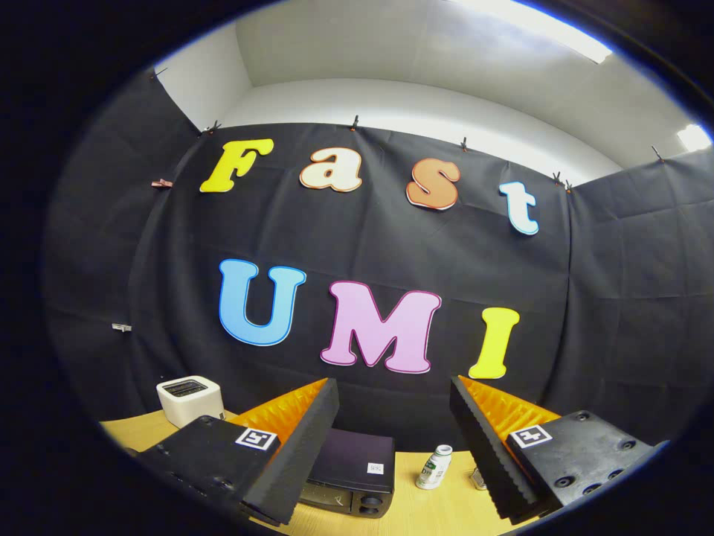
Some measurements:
Can you tell me whether the spot at pixel <266, 258> or the spot at pixel <341, 130> is closer to the camera?
The spot at pixel <266, 258>
What's the z-distance of the spot at pixel <329, 248> from the camera (centimeters)?
84.8 cm
Compared with the spot at pixel <265, 237>, is the spot at pixel <407, 380> farther from the camera? (Y/N)
N
